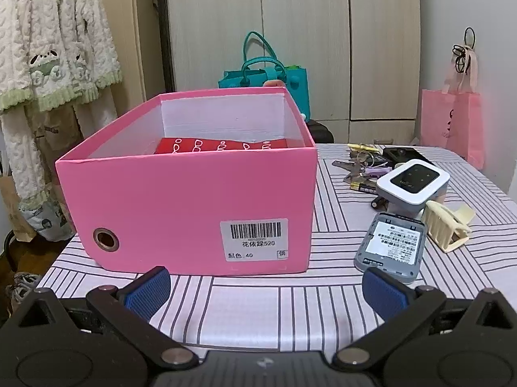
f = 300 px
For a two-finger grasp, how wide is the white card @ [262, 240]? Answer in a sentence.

A gripper closing on the white card @ [262, 240] needs an opening of about 2.0 inches.

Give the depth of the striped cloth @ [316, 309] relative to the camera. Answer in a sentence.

Looking through the camera, the striped cloth @ [316, 309] is about 8.5 inches away.

